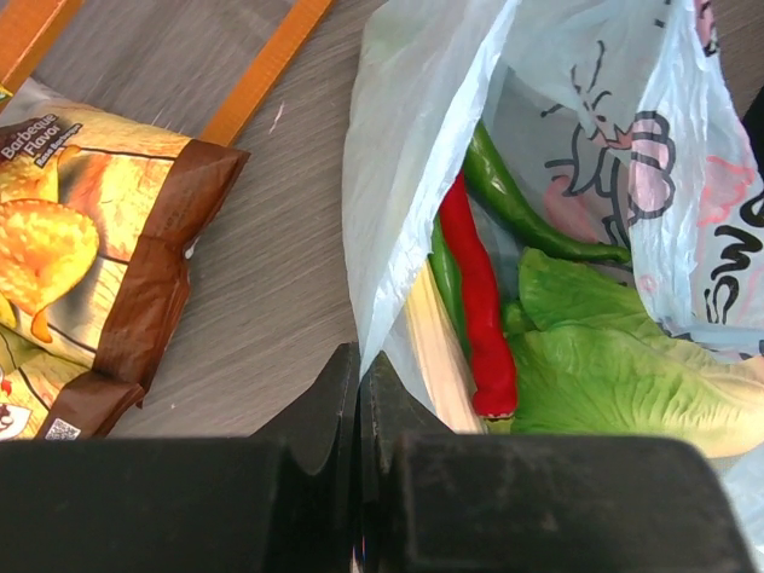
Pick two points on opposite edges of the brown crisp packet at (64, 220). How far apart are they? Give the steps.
Real span: about 13.9 cm
Opposite edges: (18, 331), (109, 115)
Span in the image = sqrt((109 - 18)^2 + (331 - 115)^2) = 234 px
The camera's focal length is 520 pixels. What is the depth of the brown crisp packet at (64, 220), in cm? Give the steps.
Depth = focal length * real span / span in the image = 520 * 13.9 / 234 = 30.9 cm
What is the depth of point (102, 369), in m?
0.324
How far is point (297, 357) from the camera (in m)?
0.374
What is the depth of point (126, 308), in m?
0.314
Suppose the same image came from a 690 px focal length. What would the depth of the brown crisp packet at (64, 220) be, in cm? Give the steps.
Depth = focal length * real span / span in the image = 690 * 13.9 / 234 = 41.0 cm
